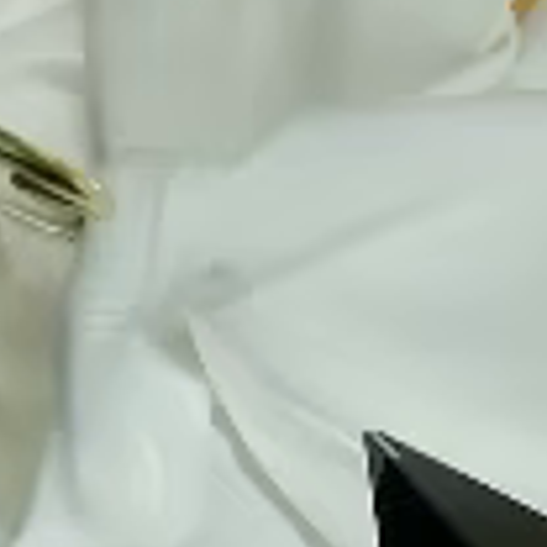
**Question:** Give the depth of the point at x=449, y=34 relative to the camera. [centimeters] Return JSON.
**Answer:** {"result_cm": 43.5}

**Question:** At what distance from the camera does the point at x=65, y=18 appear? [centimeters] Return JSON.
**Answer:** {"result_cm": 47.0}

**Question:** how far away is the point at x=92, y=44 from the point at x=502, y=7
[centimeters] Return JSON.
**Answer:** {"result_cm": 14.8}

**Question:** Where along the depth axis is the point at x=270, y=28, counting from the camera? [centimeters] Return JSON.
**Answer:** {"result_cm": 44.5}

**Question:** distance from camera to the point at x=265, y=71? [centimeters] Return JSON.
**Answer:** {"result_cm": 44.4}

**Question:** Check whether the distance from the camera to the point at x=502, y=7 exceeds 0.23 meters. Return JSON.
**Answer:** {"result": true}

